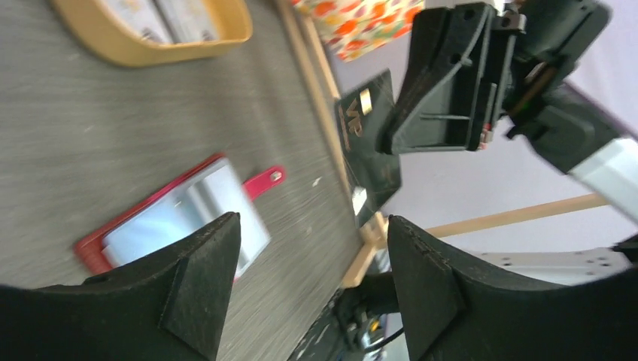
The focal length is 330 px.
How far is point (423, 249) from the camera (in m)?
0.100
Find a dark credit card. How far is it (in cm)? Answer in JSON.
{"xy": [364, 107], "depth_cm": 17.9}
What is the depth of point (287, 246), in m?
0.385
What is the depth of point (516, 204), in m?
0.681
